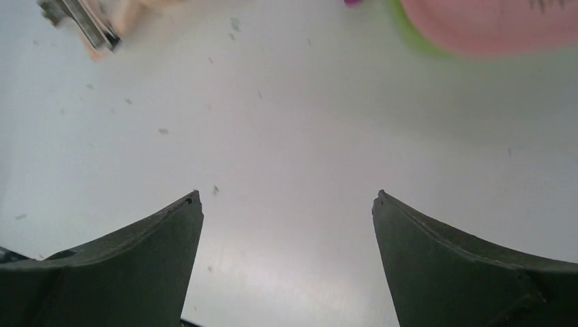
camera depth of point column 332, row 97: 0.340 meters.
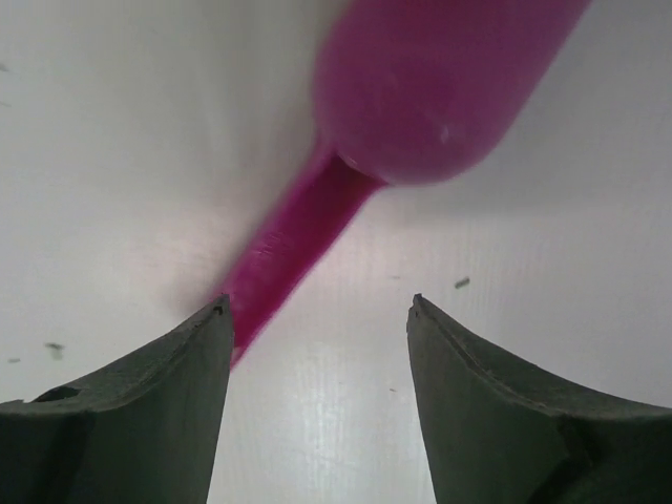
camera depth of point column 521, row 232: 0.172 meters.
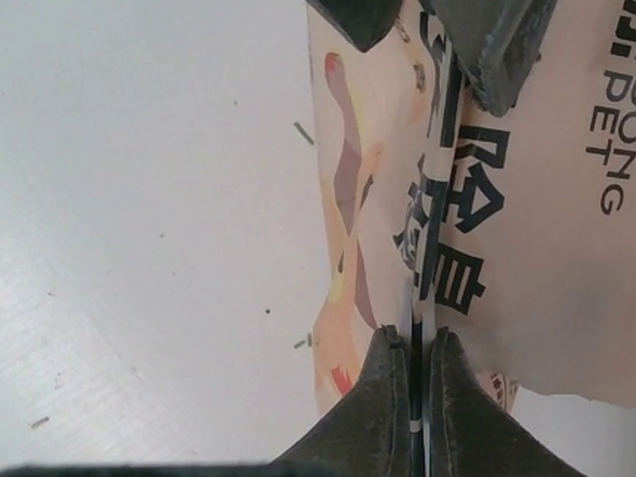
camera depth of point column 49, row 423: 0.308 meters.
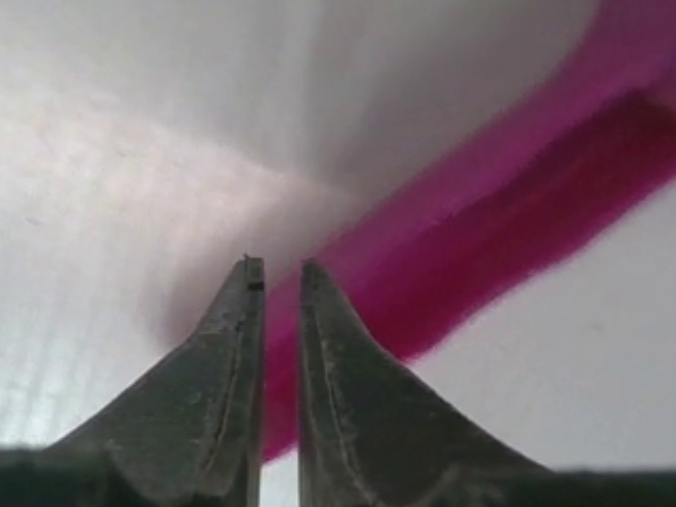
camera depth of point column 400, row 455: 0.077 meters.
